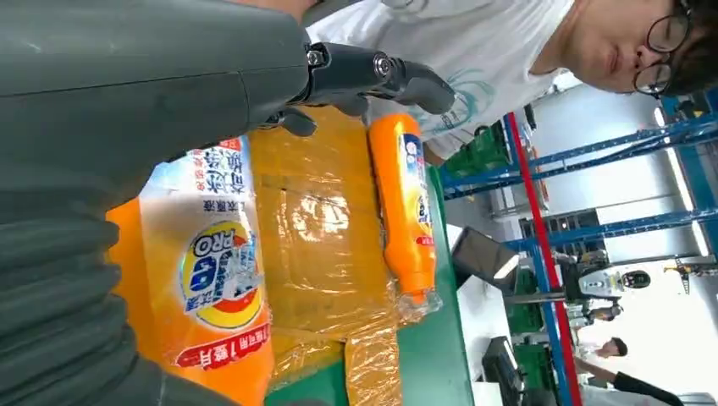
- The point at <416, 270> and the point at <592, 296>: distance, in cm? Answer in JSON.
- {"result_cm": 280}
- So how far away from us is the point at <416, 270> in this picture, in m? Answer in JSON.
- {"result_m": 0.48}
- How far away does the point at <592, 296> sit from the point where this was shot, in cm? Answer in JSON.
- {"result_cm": 268}
